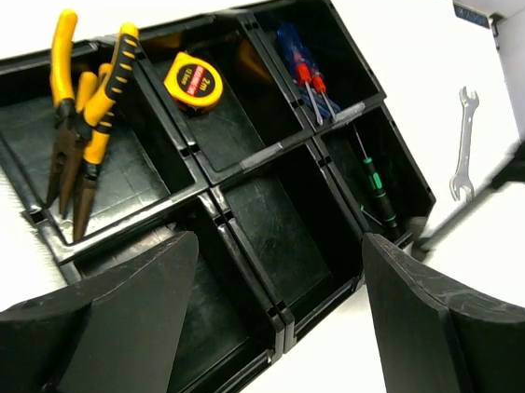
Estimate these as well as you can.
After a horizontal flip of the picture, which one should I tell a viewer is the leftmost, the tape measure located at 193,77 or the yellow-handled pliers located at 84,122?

the tape measure

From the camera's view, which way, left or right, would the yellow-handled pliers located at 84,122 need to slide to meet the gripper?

right

